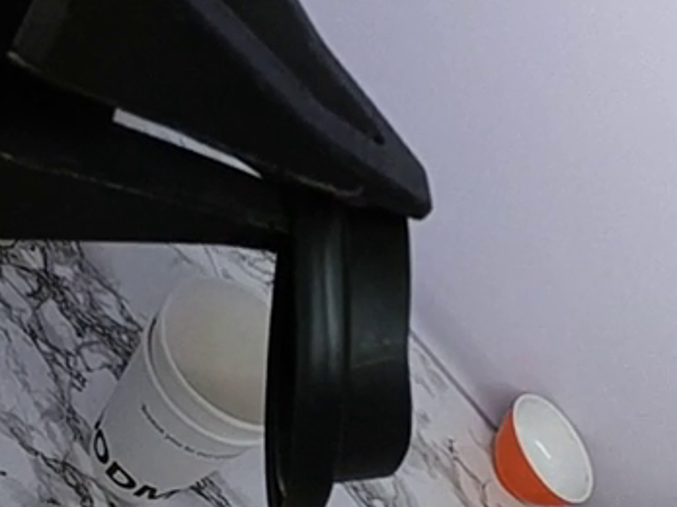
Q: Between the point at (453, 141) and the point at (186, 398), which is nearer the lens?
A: The point at (186, 398).
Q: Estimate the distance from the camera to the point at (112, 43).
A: About 74 mm.
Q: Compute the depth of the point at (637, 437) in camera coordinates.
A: About 619 mm.
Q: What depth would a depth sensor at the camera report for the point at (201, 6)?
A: About 78 mm.
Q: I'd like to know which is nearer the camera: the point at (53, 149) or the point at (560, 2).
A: The point at (53, 149).
